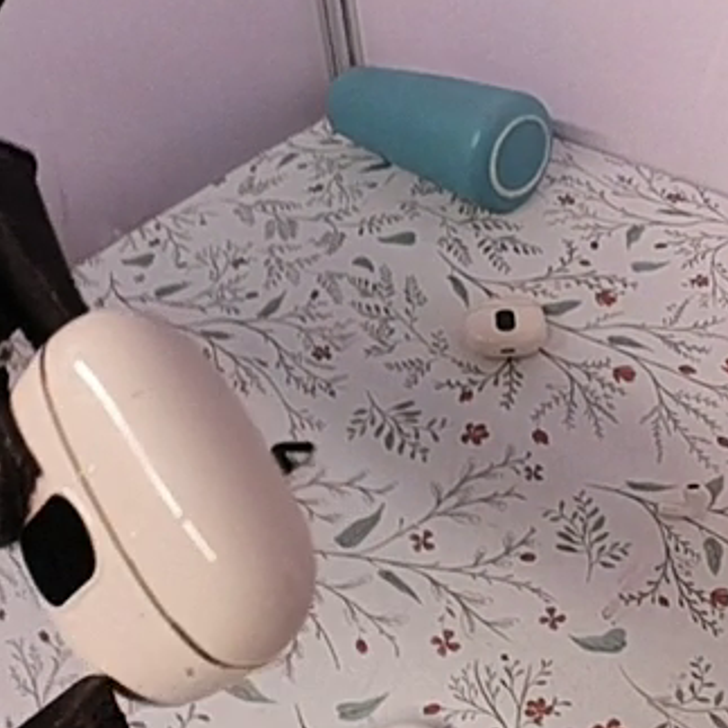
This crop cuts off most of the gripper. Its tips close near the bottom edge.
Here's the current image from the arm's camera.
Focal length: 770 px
Check the distance from my fingertips to the small white case at <503, 327>. Reply in plain English.
Distance from the fingertips to the small white case at <503, 327>: 415 millimetres.
